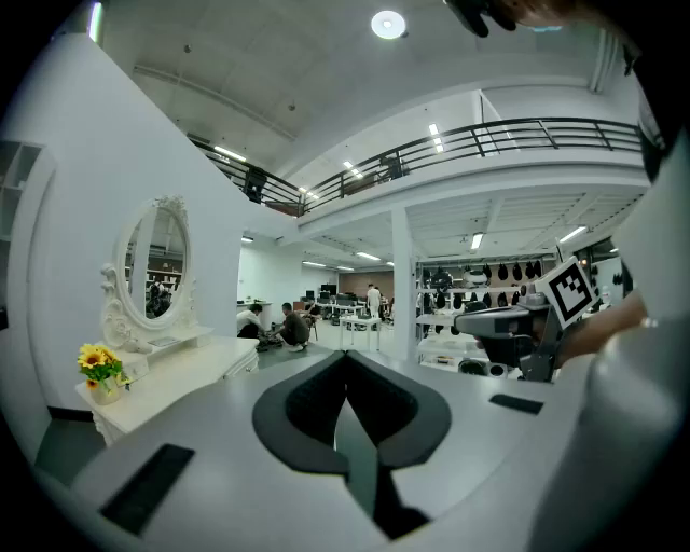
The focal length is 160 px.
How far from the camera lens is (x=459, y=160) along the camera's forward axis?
1689 millimetres

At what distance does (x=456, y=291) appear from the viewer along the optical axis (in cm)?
185.6

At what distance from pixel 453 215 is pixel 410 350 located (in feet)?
8.996

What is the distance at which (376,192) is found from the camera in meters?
2.483

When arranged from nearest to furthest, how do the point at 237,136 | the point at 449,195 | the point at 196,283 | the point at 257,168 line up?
the point at 196,283 < the point at 449,195 < the point at 257,168 < the point at 237,136

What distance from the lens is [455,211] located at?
107.41 inches

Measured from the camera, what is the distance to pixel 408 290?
7.056 ft

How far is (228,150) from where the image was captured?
435.2cm

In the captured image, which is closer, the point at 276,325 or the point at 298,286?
the point at 276,325

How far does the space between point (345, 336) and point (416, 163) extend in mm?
4775

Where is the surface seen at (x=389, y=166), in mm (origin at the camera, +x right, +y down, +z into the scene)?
(889, -2155, 2858)

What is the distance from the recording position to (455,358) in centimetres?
241.0

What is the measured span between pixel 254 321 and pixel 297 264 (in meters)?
2.989

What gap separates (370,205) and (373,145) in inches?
150.55

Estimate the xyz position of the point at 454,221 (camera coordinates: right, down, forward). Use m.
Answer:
(2.404, -1.160, 3.113)

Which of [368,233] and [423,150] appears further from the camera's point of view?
[368,233]

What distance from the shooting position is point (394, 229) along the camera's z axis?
2.353 meters
